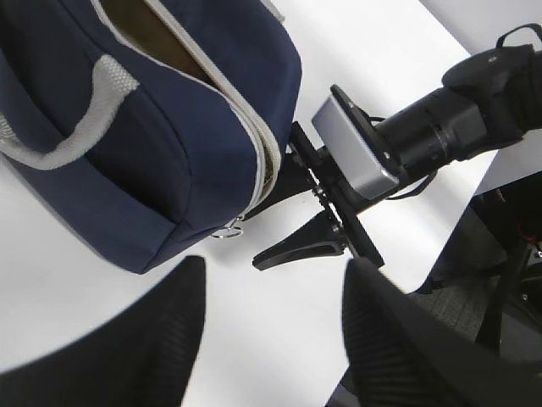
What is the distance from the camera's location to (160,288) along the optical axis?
101 mm

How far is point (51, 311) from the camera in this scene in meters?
0.289

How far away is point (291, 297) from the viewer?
366mm

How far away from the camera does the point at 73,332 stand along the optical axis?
11.40 inches

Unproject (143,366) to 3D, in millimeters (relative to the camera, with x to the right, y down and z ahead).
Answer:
(-23, 31, 75)

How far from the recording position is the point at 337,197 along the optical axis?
10.41 inches

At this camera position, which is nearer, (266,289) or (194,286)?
(194,286)

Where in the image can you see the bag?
(145,162)

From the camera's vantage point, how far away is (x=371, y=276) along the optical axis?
10.5cm

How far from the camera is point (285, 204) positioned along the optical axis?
0.391 metres

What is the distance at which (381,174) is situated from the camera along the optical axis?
0.235 m

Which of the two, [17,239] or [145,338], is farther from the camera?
[17,239]

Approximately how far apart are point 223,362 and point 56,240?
0.512 feet

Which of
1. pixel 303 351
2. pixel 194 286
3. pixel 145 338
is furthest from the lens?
pixel 303 351

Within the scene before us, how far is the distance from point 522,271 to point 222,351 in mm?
448

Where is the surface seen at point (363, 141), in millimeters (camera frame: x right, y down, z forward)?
(53, -29, 242)

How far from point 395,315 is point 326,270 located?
30.5 cm

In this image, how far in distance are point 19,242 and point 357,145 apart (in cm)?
24.3
